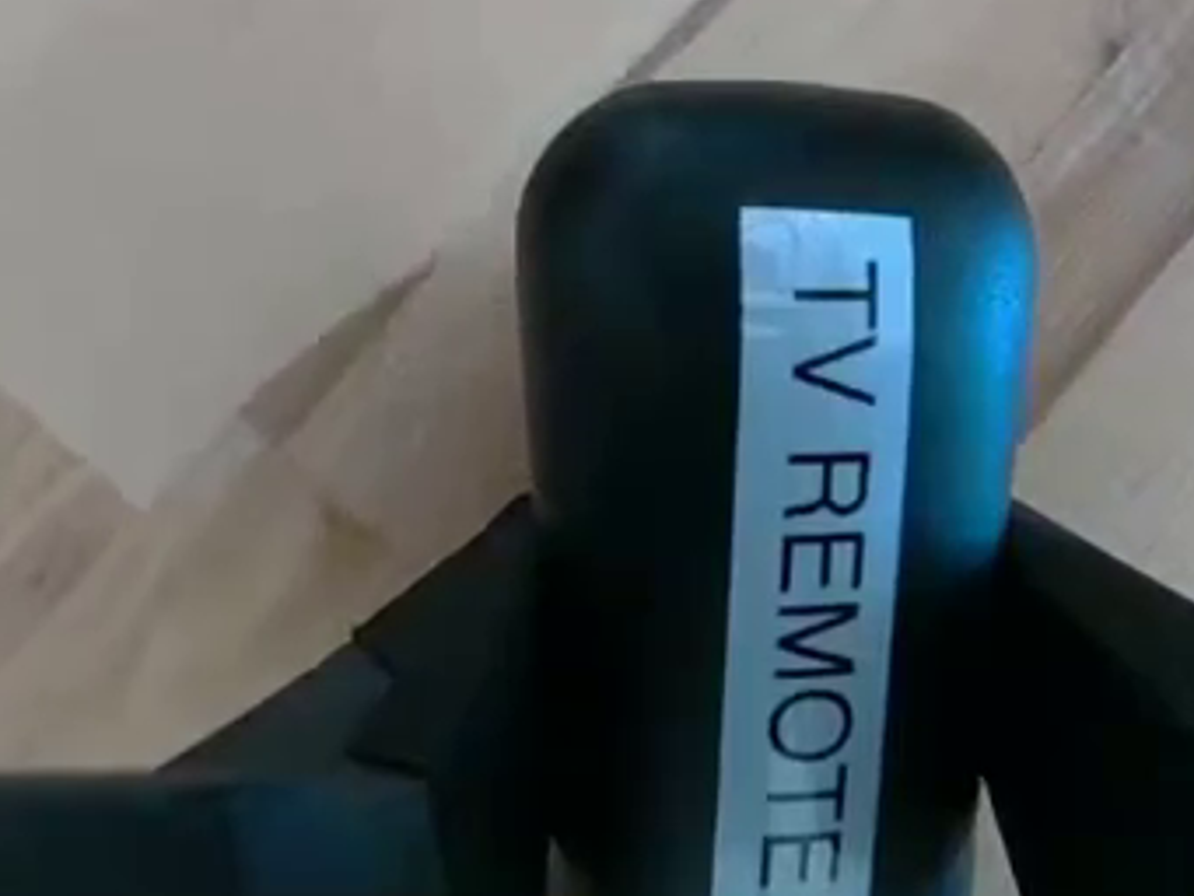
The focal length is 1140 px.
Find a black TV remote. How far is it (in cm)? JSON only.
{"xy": [779, 488], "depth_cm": 7.6}
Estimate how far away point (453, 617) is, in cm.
7.7
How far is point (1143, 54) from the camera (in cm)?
11.3
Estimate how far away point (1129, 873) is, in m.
0.072
